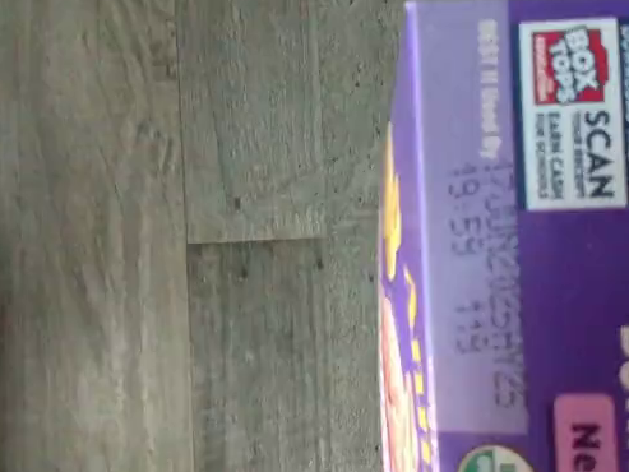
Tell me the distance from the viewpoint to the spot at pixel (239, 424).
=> I'd estimate 462 mm.
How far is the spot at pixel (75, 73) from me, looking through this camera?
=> Roughly 477 mm from the viewpoint.
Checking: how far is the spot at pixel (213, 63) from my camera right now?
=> I'd say 474 mm.
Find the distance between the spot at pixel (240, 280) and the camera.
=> 467 mm from the camera.
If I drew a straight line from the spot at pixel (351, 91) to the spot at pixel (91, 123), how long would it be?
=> My estimate is 159 mm.
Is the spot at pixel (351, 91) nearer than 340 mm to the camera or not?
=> nope
